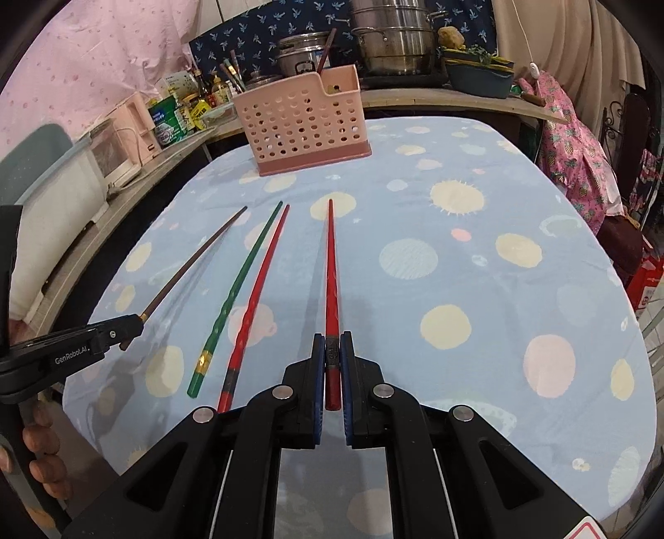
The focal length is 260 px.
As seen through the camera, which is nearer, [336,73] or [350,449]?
[350,449]

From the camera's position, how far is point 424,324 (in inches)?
6.49

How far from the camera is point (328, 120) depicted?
1.035ft

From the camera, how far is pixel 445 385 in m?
0.135

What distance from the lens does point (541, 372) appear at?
0.385ft

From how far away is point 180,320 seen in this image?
216mm

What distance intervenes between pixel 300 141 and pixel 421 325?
0.312m

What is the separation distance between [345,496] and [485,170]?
0.370 meters

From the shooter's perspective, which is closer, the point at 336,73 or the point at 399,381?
the point at 399,381

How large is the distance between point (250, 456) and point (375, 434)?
0.035 meters

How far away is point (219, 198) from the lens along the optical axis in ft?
1.216

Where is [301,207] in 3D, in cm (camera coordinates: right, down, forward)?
(-3.7, -8.2, 29.0)

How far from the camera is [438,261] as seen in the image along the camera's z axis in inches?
7.76

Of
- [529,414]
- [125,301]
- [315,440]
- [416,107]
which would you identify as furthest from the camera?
[416,107]

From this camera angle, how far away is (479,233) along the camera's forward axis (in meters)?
0.206

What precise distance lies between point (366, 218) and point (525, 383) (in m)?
0.204

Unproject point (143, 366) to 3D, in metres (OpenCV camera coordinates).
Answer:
(-0.183, 0.085, 0.187)
